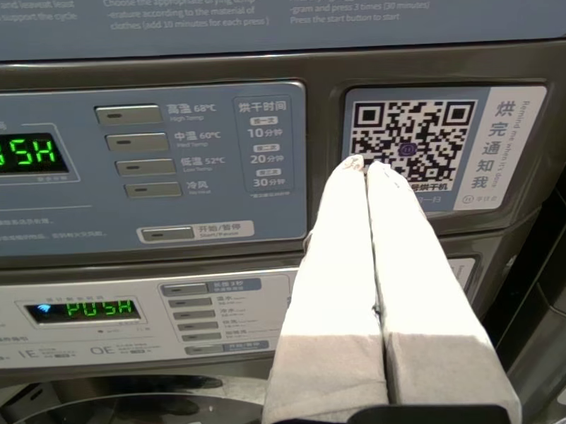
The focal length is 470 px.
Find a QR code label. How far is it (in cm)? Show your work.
Pixel: (410, 134)
Opposite edges: (342, 151), (522, 149)
Apparent span = √((522 − 342)² + (151 − 149)²) = 180 px
Physical span ≈ 9.7 cm
Depth = focal length × physical span / apparent span = 470 × 9.7 / 180 = 25.3 cm
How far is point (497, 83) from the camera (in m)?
0.217
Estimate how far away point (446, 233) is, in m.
0.293
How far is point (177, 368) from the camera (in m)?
0.369
